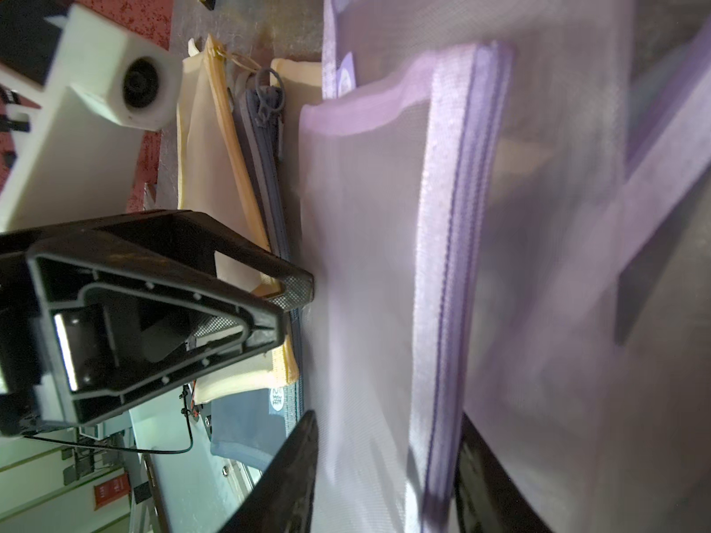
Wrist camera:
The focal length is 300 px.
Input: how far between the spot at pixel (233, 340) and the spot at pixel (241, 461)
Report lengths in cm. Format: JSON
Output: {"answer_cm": 14.3}
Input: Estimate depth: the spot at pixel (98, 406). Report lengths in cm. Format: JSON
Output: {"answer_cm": 11.8}
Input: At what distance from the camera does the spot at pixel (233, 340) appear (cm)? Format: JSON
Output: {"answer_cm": 12.3}
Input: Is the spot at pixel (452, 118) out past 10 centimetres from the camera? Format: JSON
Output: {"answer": false}
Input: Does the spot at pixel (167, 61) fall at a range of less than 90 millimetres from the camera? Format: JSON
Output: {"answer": false}
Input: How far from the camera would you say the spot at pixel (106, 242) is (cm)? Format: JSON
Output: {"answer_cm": 11.8}
